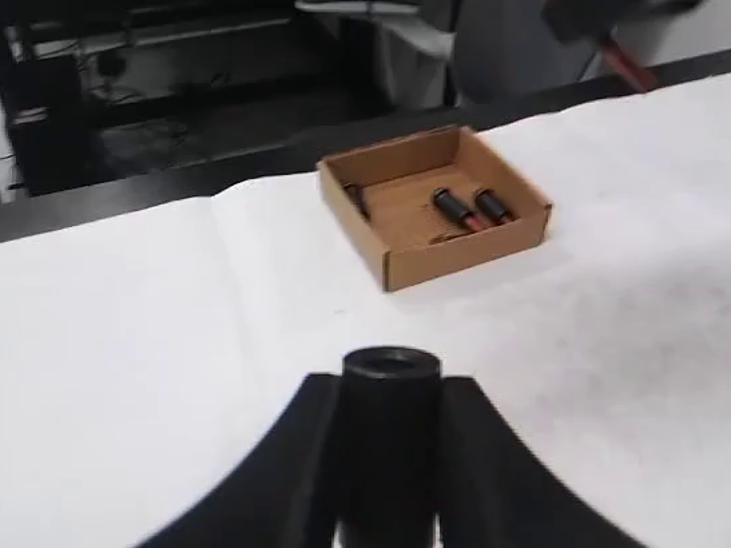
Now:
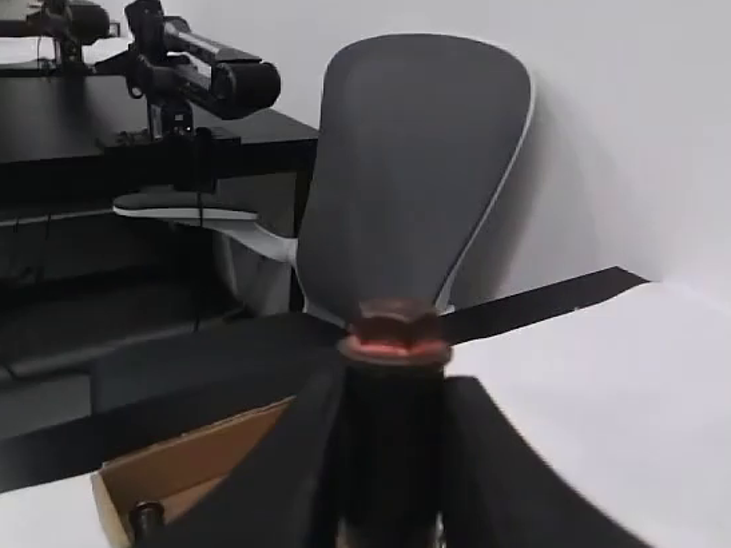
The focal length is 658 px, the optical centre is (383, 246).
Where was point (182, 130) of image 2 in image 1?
out of view
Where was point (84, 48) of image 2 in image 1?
out of view
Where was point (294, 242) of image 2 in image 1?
[451, 37]
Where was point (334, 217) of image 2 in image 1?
[490, 8]
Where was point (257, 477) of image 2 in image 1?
on the gripper
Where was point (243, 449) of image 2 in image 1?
[417, 160]
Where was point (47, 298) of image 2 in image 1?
[235, 101]
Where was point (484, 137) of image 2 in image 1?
out of view
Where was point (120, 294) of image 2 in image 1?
[294, 99]
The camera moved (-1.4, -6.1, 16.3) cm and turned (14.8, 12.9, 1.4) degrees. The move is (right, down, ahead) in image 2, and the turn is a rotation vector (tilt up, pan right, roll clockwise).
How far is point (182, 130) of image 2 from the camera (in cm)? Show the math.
Match in image 1: out of view, so can't triangulate
Depth ~ 122.6 cm
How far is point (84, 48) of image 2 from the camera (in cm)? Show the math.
Match in image 1: out of view, so can't triangulate
Depth ~ 188.7 cm
